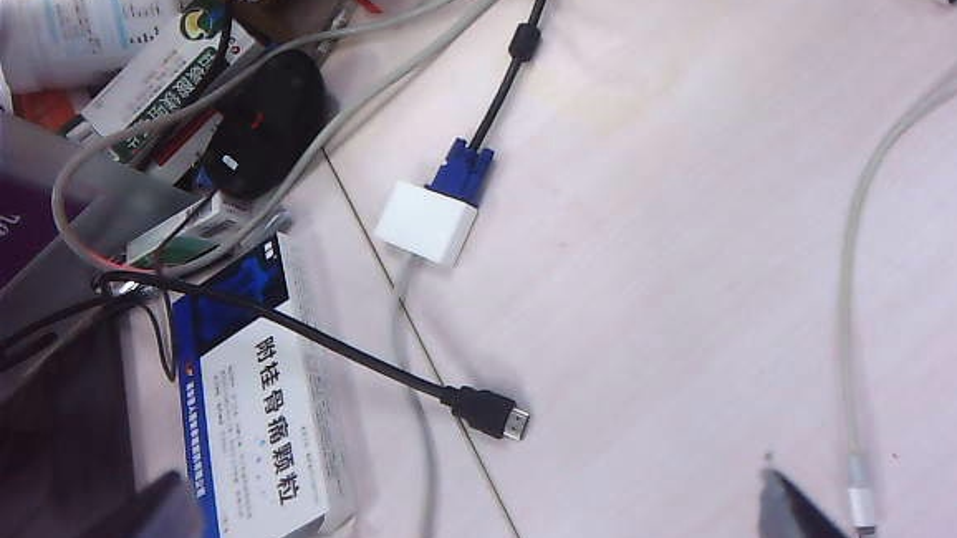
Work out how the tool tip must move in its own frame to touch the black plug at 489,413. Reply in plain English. Go 2.1 cm left, 20.6 cm down and 21.6 cm forward.
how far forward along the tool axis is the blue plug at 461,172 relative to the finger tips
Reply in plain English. The blue plug at 461,172: 33.6 cm.
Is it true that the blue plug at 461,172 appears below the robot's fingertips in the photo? No.
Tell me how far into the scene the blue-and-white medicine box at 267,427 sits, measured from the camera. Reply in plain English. Around 43.7 cm.
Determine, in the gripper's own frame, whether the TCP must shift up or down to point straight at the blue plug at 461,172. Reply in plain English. For pointing at the blue plug at 461,172, the required vertical shift in the gripper's frame is down.
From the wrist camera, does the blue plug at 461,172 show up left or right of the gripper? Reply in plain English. Easy: left.
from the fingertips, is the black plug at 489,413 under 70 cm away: yes
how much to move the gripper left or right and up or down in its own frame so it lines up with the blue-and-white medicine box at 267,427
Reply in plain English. It's 15.3 cm left and 25.2 cm down.
